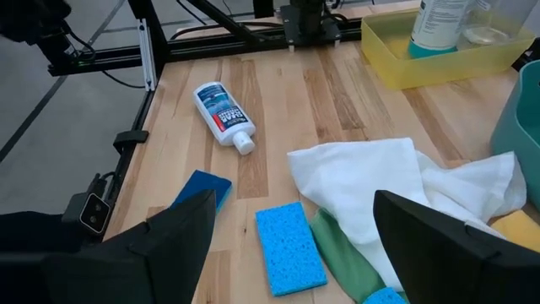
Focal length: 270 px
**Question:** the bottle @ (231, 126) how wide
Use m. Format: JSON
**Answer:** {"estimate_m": 0.064}

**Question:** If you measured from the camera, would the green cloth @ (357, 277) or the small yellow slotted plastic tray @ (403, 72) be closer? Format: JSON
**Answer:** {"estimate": "green cloth"}

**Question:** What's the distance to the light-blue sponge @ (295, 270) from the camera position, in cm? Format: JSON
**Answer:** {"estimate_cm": 30.9}

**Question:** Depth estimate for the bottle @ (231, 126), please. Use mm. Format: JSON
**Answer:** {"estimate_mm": 451}

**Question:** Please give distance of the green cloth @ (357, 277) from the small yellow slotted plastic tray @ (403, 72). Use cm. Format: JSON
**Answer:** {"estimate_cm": 36.5}

